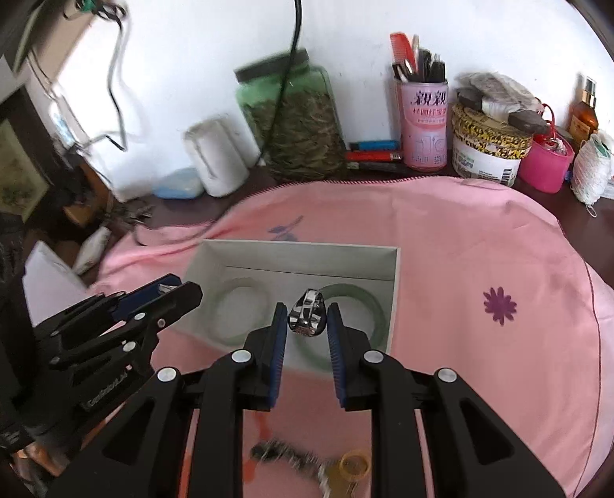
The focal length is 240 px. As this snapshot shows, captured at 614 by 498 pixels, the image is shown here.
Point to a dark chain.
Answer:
(277, 452)

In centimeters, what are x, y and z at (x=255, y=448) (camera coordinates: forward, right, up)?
(12.5, -3.6, -14.1)

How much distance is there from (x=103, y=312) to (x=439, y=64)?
36.5 centimetres

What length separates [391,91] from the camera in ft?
0.818

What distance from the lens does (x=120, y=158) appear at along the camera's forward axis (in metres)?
0.414

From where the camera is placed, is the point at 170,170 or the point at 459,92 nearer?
the point at 459,92

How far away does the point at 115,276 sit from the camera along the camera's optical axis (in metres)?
0.311

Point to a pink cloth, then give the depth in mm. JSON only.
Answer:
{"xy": [486, 246], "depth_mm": 184}

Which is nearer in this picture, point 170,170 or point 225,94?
point 225,94

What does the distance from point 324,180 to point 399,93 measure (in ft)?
0.460

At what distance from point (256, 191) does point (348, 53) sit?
23.4 centimetres

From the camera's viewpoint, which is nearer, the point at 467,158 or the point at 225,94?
the point at 467,158

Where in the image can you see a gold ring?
[354, 464]

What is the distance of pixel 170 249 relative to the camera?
0.293 metres

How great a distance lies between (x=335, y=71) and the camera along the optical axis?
0.245m

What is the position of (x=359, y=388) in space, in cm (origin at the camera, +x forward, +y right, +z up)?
(6.3, 1.6, -4.2)

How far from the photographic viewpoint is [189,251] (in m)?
0.289

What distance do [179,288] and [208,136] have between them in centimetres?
24.9

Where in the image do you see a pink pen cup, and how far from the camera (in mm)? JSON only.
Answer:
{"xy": [425, 123], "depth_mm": 218}

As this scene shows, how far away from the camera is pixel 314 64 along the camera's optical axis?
24.0cm

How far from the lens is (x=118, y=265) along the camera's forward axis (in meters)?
0.317
